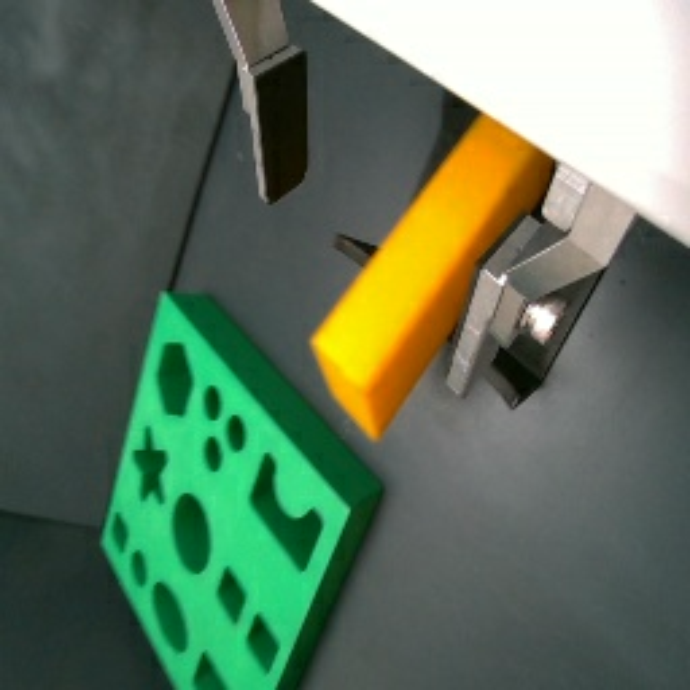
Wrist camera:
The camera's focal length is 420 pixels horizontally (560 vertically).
true distance pixel x=319, y=79 to pixel x=397, y=176	9.8 cm
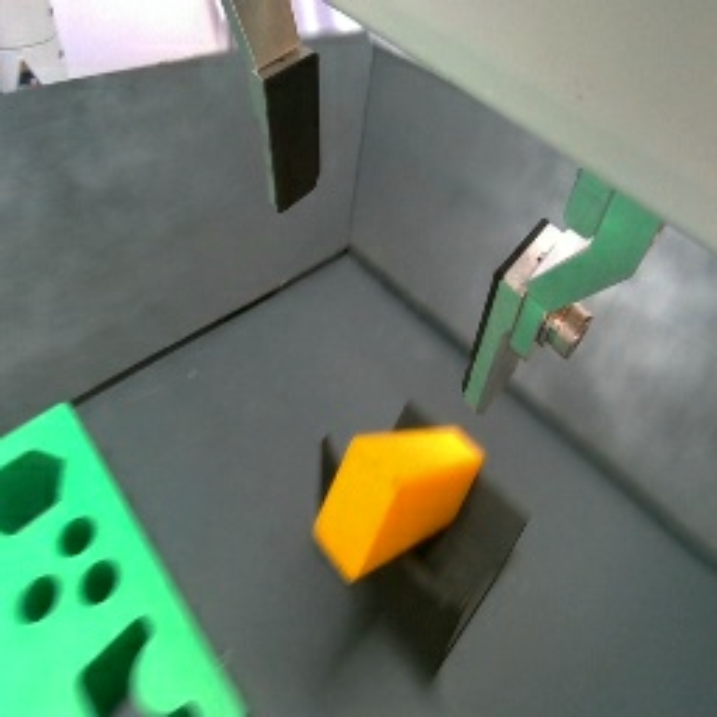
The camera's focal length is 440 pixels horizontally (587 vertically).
true distance pixel x=600, y=418 to pixel x=228, y=603	34.8 cm
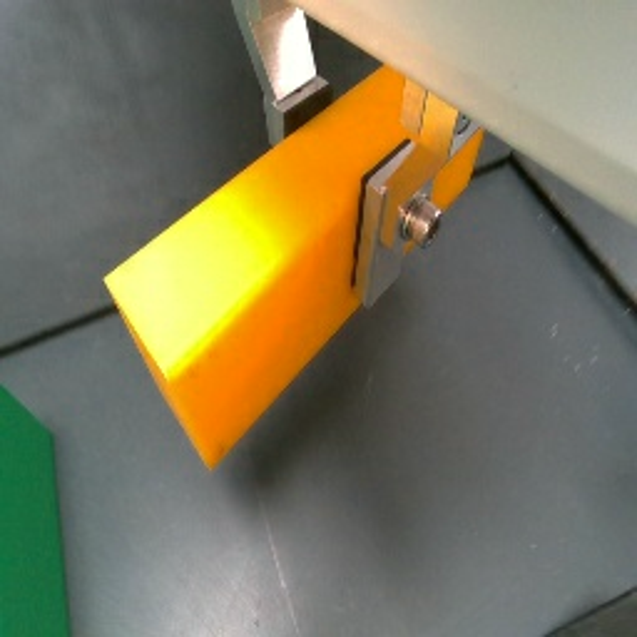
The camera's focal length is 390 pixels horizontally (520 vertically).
true distance pixel x=41, y=205 to pixel x=55, y=235	1.4 cm
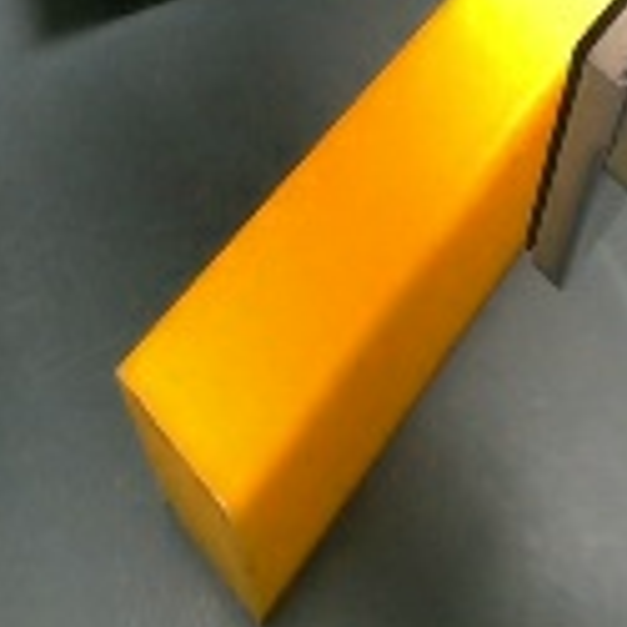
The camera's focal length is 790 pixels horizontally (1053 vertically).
true distance pixel x=388, y=368 to pixel x=303, y=413	2.7 cm
